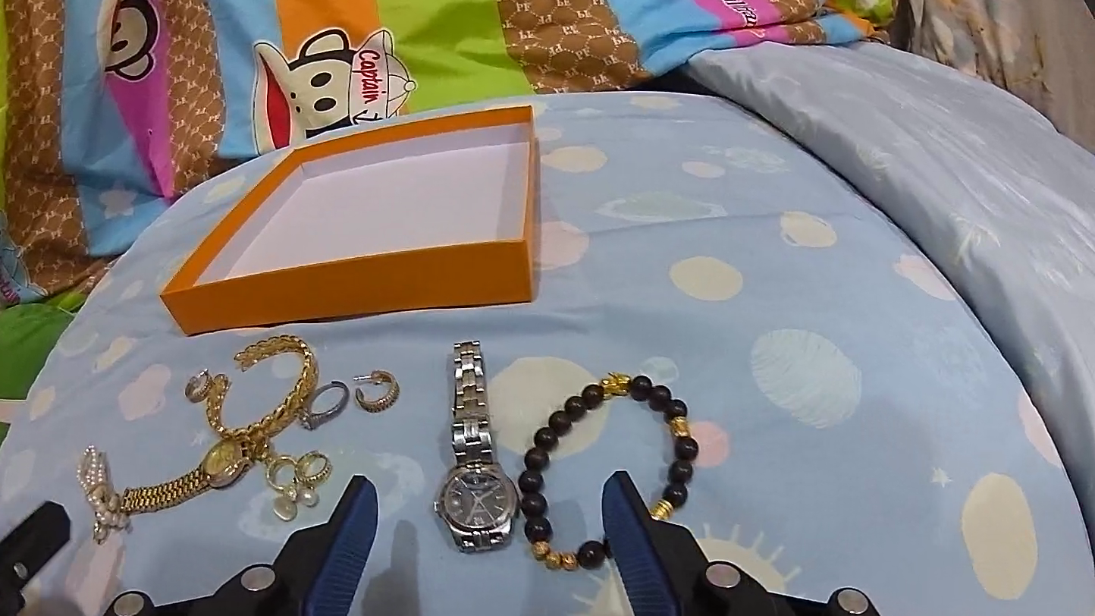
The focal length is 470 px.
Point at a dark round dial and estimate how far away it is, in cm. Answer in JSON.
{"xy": [478, 497], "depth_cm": 14.2}
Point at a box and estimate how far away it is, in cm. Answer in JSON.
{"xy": [393, 216], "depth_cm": 28.4}
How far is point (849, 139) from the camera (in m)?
0.23
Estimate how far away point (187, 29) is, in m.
0.45
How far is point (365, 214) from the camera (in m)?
0.30
